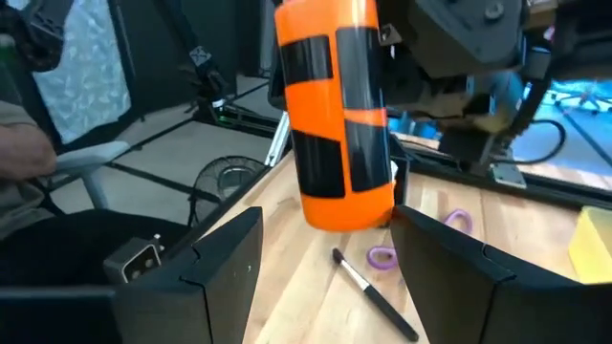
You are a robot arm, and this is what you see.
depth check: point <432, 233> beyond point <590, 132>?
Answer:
No.
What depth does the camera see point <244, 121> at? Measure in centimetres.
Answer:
74.4
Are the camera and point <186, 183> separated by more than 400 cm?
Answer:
No.
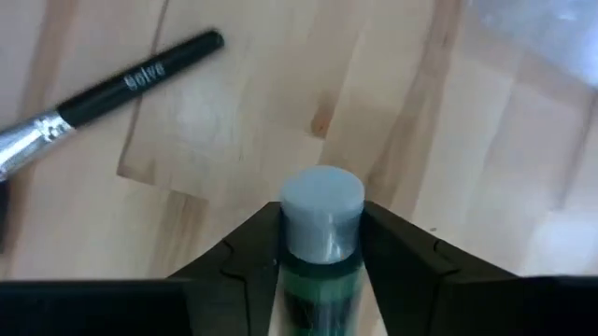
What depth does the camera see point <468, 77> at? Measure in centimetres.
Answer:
15.7
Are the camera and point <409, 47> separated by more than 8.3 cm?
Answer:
Yes.
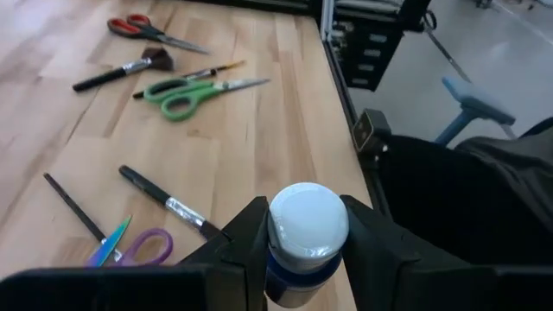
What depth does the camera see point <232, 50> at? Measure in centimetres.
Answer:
51.1
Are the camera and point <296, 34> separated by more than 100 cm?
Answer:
No.
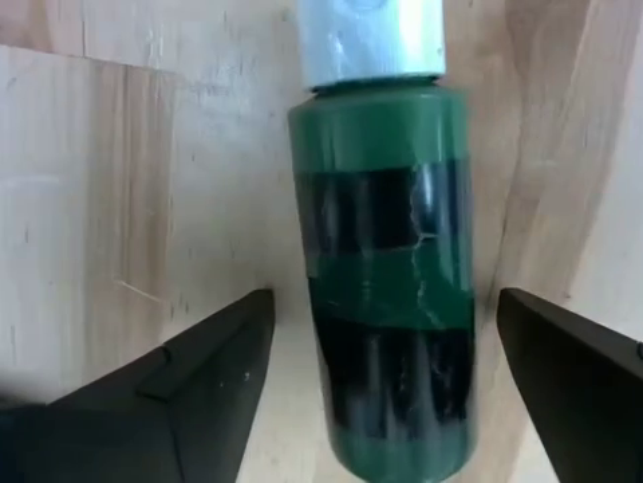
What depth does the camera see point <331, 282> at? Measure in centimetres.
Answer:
8.1
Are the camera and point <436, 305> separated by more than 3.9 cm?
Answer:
Yes.
